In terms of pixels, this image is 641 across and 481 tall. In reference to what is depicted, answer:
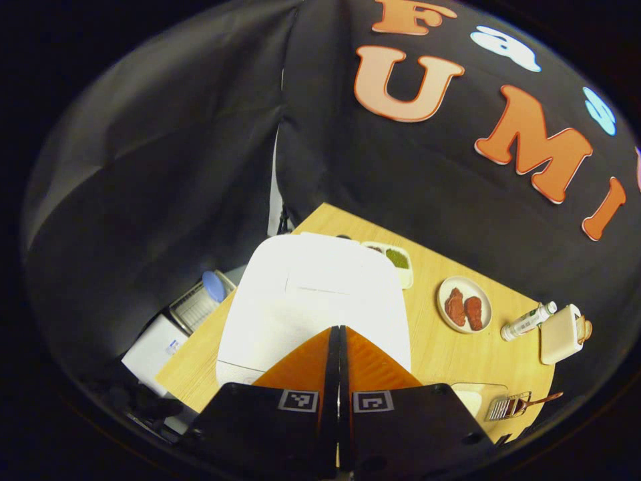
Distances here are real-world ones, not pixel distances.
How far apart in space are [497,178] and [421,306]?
1.561 ft

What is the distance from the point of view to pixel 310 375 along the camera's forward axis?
8.6 cm

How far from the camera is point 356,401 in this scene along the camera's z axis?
0.059 meters

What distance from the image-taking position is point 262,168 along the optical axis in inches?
32.31

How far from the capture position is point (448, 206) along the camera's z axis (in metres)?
0.591

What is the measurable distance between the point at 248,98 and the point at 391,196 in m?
0.640

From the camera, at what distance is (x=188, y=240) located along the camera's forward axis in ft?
2.240

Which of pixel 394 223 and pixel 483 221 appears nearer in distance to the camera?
pixel 483 221

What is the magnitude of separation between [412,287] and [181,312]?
1051mm

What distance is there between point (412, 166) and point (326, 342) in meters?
0.638

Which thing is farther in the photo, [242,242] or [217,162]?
[242,242]

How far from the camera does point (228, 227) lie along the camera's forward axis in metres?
0.845

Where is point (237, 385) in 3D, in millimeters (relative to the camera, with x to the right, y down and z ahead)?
(-37, 69, 65)

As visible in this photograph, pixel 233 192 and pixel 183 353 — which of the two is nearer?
pixel 183 353

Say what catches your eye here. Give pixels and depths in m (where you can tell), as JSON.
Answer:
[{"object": "divided dish", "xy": [394, 257]}, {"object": "pale wood-grain table", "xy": [439, 347], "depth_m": 0.389}, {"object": "white plate", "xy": [464, 304], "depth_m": 0.480}, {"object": "rice cooker", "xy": [312, 300]}]

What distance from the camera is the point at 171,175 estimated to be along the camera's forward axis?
48.7 cm

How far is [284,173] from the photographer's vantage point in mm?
912

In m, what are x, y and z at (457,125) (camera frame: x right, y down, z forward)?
(0.367, -0.366, 0.414)
